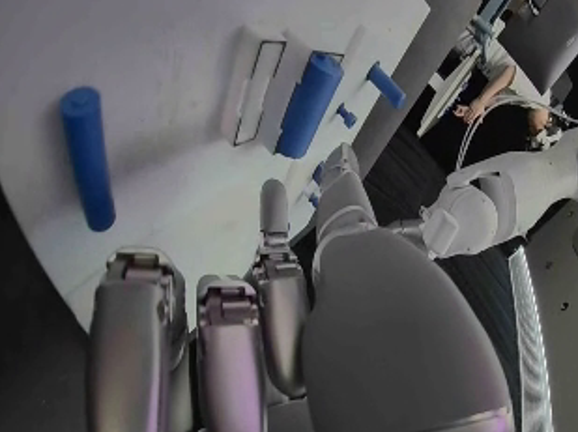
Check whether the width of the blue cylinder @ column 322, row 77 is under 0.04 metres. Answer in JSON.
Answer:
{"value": true}
